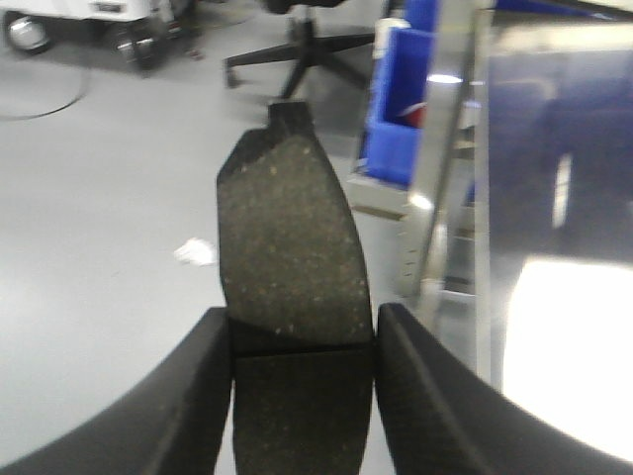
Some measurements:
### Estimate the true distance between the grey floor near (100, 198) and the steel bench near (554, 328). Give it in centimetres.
approximately 143.7 centimetres

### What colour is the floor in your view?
The floor is pale grey.

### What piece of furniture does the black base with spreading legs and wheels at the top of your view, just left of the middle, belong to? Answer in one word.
Chair

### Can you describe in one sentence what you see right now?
A long, dark, rounded object is between two dark gripper fingertips above a pale grey floor, with a wheeled base, a blue container and a shiny metal surface in the blurry background.

